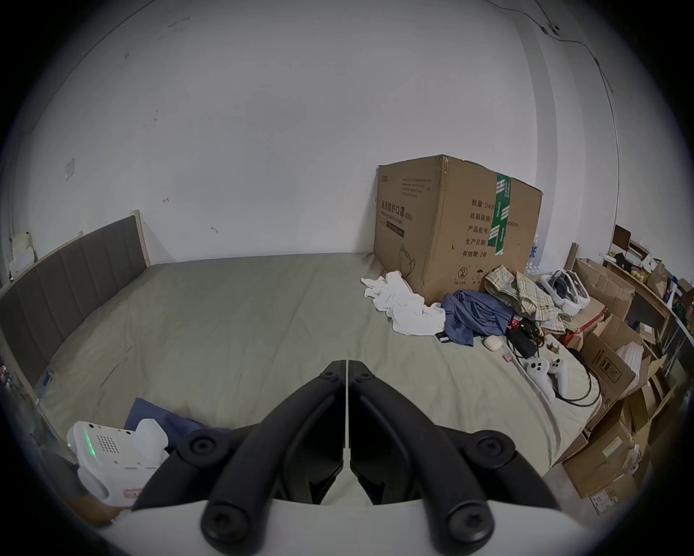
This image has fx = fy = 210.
**Question:** Depth to point (176, 363), please.
**Answer:** 380 mm

**Question:** quick q: point (391, 290) under 2000 mm from the cam? Write 1 for yes and 0 for no.
**Answer:** 1

**Question:** What is the distance between the camera and point (506, 348)?
**Answer:** 472 mm

**Question:** How much farther from the camera is point (424, 114) than point (421, 292)?
**Answer:** 227 mm

